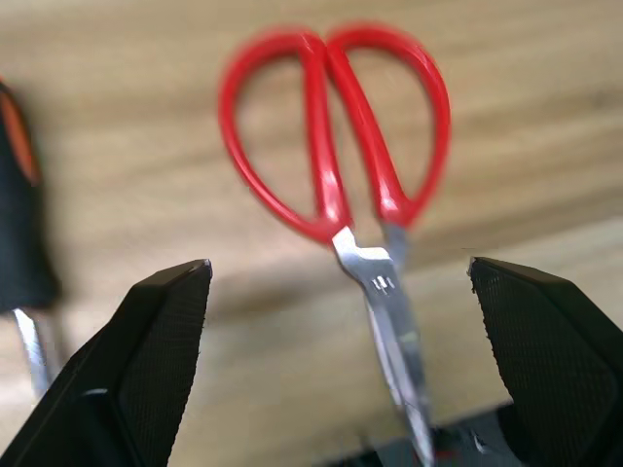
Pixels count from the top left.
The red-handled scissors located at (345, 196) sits 5.9 inches from the camera.
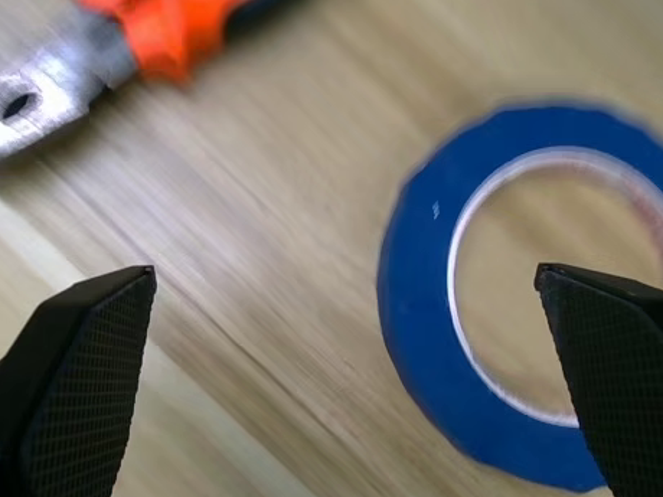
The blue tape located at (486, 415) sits 6.7 inches from the camera.
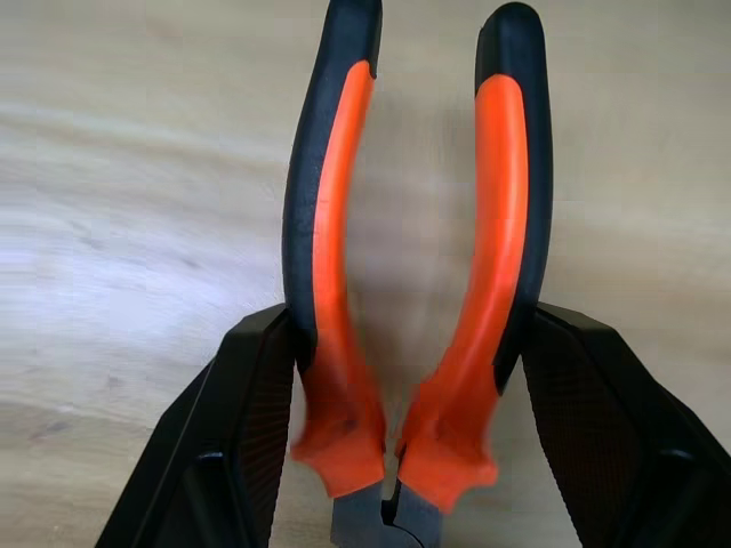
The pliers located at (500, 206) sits 3.2 inches from the camera.
